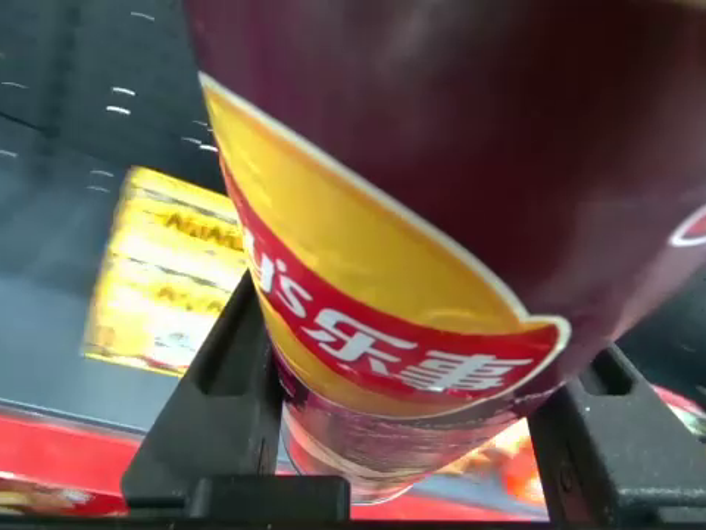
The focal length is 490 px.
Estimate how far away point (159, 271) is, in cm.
33.4
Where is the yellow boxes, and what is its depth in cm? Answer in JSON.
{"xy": [168, 280], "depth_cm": 33.8}
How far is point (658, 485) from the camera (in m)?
0.069
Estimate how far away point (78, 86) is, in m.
0.460
